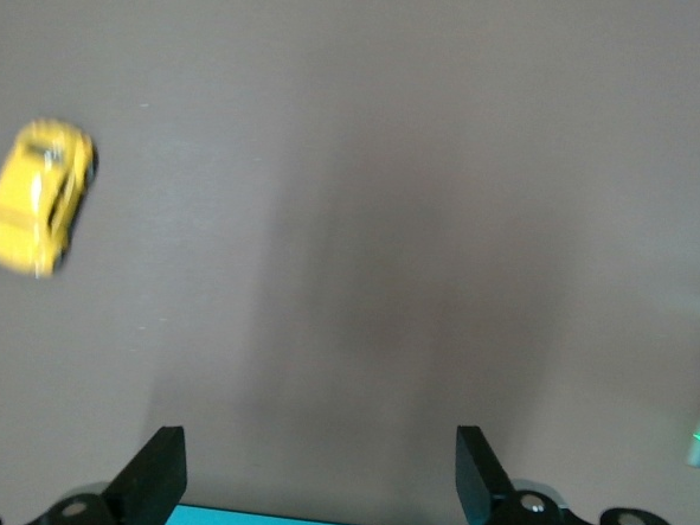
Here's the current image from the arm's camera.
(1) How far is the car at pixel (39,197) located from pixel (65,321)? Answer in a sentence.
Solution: Between the car at pixel (39,197) and pixel (65,321), the distance is 101 millimetres.
